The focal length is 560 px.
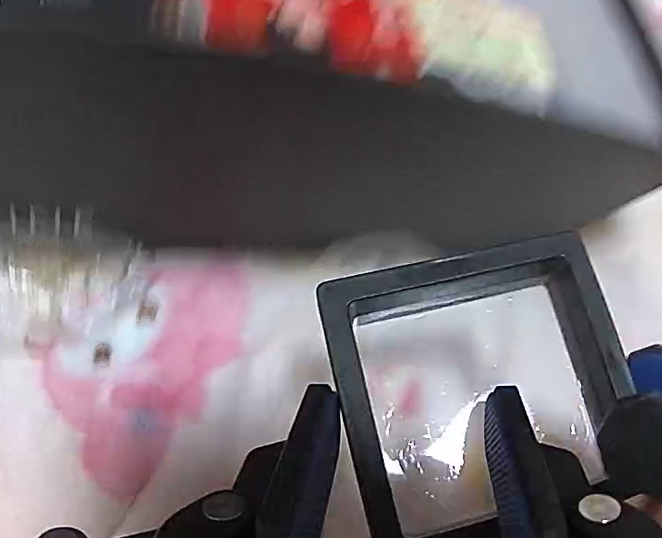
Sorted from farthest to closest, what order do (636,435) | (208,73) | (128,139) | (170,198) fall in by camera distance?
(170,198)
(128,139)
(208,73)
(636,435)

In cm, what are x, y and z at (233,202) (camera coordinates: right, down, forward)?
(-3.3, -2.2, 18.5)

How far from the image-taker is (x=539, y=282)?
0.15 meters

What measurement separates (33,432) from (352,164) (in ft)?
0.43

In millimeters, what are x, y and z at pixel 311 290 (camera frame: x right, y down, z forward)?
(-7, 8, 211)

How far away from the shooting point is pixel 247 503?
0.265 feet

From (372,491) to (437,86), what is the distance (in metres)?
0.10

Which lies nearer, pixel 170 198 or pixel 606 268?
pixel 170 198

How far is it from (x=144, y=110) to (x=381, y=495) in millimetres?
107

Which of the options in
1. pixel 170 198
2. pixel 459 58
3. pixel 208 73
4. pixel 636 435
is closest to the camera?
pixel 636 435

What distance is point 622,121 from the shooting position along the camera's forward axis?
0.701 feet

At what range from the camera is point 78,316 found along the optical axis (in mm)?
169

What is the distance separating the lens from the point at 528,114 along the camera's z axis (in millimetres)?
157

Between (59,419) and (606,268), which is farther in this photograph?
(606,268)

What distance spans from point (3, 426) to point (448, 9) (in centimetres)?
25.1

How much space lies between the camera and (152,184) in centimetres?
16.7

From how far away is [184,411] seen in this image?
0.557ft

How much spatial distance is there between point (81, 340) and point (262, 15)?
129 mm

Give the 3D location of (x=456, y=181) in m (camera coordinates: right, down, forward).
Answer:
(0.044, -0.031, 0.193)

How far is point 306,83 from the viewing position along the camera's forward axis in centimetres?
13.1

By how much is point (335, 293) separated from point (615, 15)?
19.2 cm

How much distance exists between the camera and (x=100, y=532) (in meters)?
0.15

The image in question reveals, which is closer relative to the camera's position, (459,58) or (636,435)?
(636,435)
